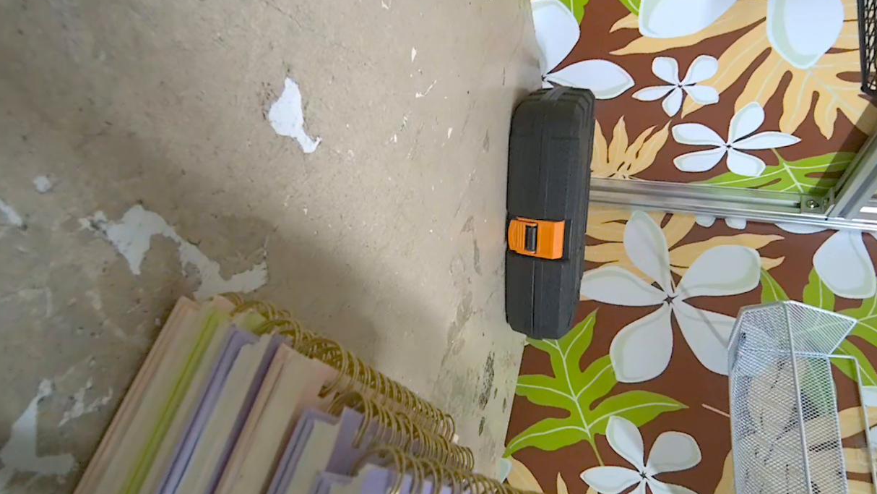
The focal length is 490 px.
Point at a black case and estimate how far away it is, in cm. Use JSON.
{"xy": [551, 121], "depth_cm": 45.4}
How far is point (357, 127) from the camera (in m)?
0.231
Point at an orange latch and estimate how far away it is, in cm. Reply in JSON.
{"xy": [537, 236], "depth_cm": 48.7}
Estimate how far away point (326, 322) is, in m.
0.228
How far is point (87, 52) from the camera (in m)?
0.119
